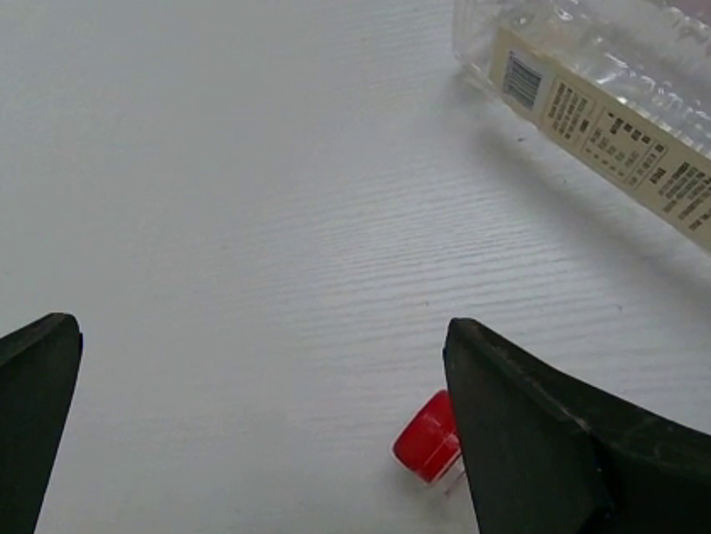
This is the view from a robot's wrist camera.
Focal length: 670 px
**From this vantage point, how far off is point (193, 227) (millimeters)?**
318 mm

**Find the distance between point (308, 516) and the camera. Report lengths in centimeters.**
27.6 cm

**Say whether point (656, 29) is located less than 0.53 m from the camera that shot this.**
yes

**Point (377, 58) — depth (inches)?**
13.1 in

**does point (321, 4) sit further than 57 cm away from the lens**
no

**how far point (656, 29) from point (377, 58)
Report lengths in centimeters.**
13.2 cm

